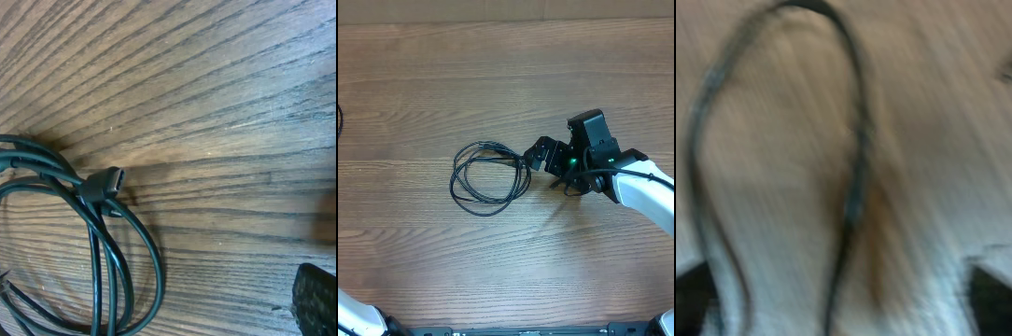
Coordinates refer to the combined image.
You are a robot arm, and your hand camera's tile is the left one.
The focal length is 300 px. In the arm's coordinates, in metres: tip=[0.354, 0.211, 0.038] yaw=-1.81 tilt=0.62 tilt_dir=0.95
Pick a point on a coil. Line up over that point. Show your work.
Coil: at (89, 201)
Going straight down, the gripper lands at: (207, 227)
Error right in the image: about -0.056 m
Error up in the image: about 0.005 m
Image right, in the arm's axes = (cos(yaw), sin(yaw)) = (cos(-1.81), sin(-1.81)) = (-0.237, -0.972)
Image up, in the arm's axes = (-sin(yaw), cos(yaw)) = (0.972, -0.237)
Move = error right * image right + error up * image up = -0.056 * (-0.237, -0.972) + 0.005 * (0.972, -0.237) = (0.018, 0.053) m
Target = tip + move = (0.354, 0.211) + (0.018, 0.053) = (0.372, 0.264) m
Length of the move = sqrt(0.018^2 + 0.053^2) = 0.056 m
Lined up already (within 0.02 m)? 0.056 >= 0.02, so no
